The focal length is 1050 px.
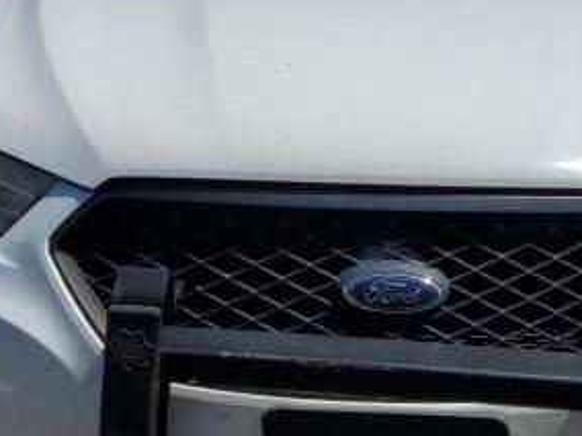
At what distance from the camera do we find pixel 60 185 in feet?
5.42

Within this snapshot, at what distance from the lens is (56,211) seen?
5.39 ft

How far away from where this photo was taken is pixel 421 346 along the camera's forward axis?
5.00ft

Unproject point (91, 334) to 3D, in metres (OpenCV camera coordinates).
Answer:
(-0.29, 0.17, 1.58)

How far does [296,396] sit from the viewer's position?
1.55 metres

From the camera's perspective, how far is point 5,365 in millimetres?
1626

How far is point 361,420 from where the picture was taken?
1.51m

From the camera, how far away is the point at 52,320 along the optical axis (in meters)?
1.60

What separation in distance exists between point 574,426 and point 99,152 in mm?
827

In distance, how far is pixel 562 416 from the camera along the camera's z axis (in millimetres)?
1540

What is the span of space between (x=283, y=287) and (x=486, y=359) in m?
0.33

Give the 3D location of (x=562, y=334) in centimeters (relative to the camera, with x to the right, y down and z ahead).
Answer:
(42, 18, 161)

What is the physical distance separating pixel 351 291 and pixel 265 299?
140mm

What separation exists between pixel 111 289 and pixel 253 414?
0.96ft

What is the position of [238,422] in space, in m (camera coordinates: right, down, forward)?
(-0.07, 0.30, 1.55)

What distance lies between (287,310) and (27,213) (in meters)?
0.43

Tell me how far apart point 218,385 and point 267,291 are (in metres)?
0.16

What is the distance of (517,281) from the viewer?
161cm
